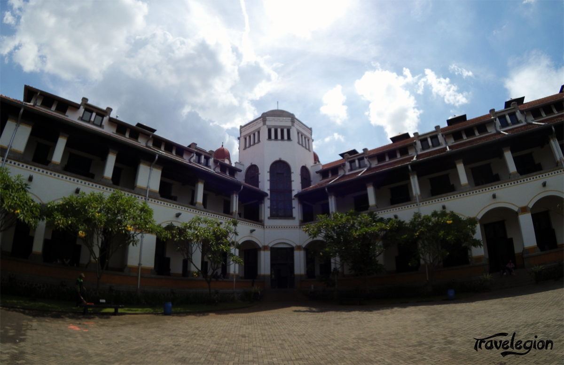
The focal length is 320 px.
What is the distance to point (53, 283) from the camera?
16.1 metres

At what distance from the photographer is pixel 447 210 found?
23016mm

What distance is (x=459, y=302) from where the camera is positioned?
15898 millimetres

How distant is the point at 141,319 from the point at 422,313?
39.3 feet

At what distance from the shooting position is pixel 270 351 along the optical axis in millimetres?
8828

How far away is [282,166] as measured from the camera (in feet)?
108

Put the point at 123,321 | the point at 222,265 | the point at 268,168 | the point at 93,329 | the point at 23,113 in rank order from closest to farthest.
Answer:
the point at 93,329 → the point at 123,321 → the point at 23,113 → the point at 222,265 → the point at 268,168

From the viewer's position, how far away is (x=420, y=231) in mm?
19750

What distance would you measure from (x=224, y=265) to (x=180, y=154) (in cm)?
1050

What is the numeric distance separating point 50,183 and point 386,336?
1830cm

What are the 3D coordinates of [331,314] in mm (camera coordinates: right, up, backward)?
(2477, -6587, -16000)

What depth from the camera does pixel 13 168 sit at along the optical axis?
16391mm

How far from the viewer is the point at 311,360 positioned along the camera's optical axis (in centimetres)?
789

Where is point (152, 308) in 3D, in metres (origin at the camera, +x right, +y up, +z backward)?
(-6.67, -6.52, -16.55)

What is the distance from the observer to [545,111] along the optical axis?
24.3 metres

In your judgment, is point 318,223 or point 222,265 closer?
point 318,223

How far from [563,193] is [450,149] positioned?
7.67 m

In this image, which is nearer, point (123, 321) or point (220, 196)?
point (123, 321)

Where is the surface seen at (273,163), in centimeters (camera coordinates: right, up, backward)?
(-84, 195, -3281)

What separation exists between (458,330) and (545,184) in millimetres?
15586

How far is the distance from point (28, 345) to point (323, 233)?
60.2 ft

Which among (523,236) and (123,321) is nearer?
(123,321)

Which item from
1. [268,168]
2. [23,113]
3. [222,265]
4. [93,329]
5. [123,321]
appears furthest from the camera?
[268,168]
